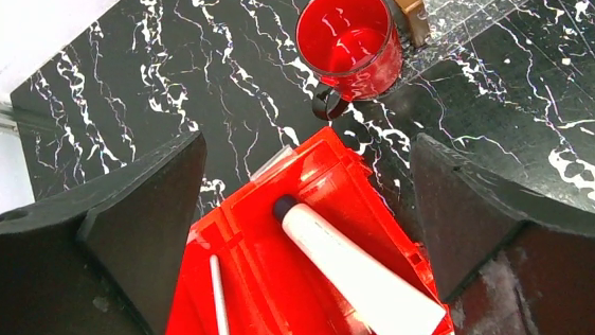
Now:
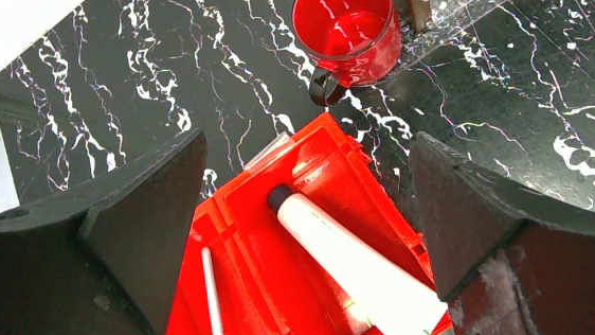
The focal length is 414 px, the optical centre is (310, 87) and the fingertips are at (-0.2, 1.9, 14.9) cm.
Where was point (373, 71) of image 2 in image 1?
[374, 86]
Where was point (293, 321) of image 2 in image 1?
[296, 326]
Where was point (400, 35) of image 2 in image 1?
[400, 51]
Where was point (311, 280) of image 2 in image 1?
[314, 287]
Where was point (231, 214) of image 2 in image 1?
[237, 223]
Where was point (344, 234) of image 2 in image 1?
[345, 244]
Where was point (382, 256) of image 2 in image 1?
[381, 264]
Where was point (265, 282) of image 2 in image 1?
[269, 288]
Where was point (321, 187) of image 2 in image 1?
[324, 197]
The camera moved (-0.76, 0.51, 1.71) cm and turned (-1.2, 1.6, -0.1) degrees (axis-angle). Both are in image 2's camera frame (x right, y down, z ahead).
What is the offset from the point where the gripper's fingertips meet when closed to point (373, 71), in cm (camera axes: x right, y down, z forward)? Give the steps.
Same point in image 1: (374, 86)
Lens distortion: small, but there's too little parallax to triangulate reliably
Depth by eye ≈ 37.2 cm
Right of the camera = (x - centre x) × depth / focal length = (373 - 310) × 37.2 / 414 = 5.7 cm
Down from the camera = (y - centre y) × depth / focal length = (71 - 87) × 37.2 / 414 = -1.4 cm
From the fingertips = (right, down, depth) - fingertips = (5.7, -1.4, 37.2) - (-0.2, 1.9, 14.9) = (5.9, -3.3, 22.3) cm
If I closed now, would that point be between the fingertips? no
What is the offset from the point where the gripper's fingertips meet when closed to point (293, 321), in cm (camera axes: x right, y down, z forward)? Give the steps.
Same point in image 1: (296, 326)
Lens distortion: small
Without the rotation = (296, 326) rotated by (1.2, -1.6, 0.1) degrees = (284, 315)
Shift in x = 284 - 293 = -9 px, too small to triangulate
Depth by eye ≈ 30.3 cm
Right of the camera ≈ -1.2 cm
Down from the camera ≈ 17.3 cm
From the fingertips = (right, down, depth) - fingertips = (-1.2, 17.3, 30.3) - (-0.2, 1.9, 14.9) = (-1.0, 15.4, 15.4) cm
If I closed now, would that point be between the fingertips? no
